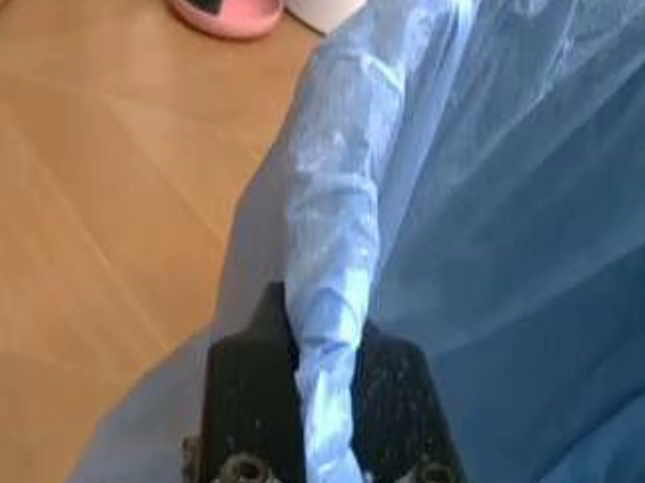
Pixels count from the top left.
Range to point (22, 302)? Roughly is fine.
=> Measured from the camera, point (22, 302) is 0.62 m away.
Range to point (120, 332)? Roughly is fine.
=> Measured from the camera, point (120, 332) is 0.63 m away.
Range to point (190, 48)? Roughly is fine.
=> Measured from the camera, point (190, 48) is 1.05 m away.
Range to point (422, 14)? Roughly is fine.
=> Measured from the camera, point (422, 14) is 0.15 m away.
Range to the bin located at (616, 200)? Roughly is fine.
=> Measured from the camera, the bin located at (616, 200) is 0.20 m away.
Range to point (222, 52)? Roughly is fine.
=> Measured from the camera, point (222, 52) is 1.06 m away.
